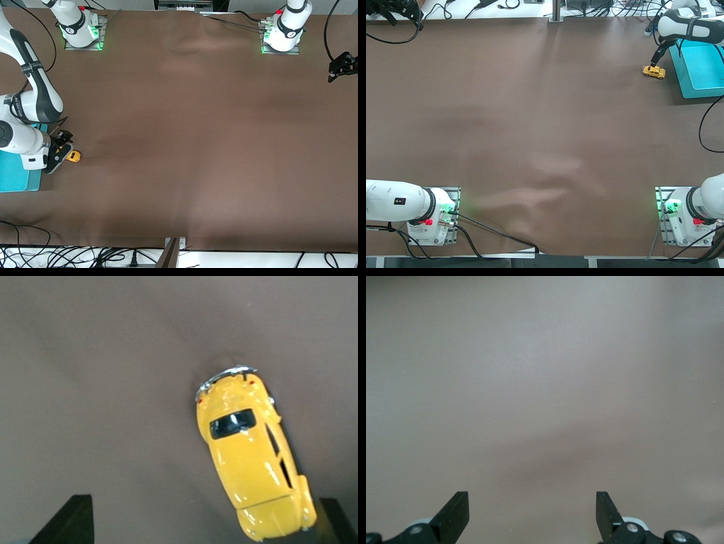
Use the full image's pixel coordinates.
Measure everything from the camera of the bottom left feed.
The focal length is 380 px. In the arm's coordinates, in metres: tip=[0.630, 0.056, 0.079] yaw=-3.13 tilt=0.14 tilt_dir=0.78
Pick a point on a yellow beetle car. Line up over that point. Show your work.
Yellow beetle car: pixel (250, 457)
Going straight down, the gripper lands at: (222, 452)
Error right in the image: about 0.015 m
Error up in the image: about -0.001 m
Image right, in the arm's axes = (cos(yaw), sin(yaw)) = (cos(-3.13), sin(-3.13)) = (-1.000, -0.012)
Image up, in the arm's axes = (-sin(yaw), cos(yaw)) = (0.012, -1.000)
Move = error right * image right + error up * image up = 0.015 * (-1.000, -0.012) + (-0.001) * (0.012, -1.000) = (-0.015, 0.001) m
New position = tip + move = (0.630, 0.056) + (-0.015, 0.001) = (0.615, 0.057) m
Distance to move = sqrt((-0.015)^2 + 0.001^2) = 0.015 m
Lined up before moving (within 0.02 m)? 0.015 < 0.02, so yes
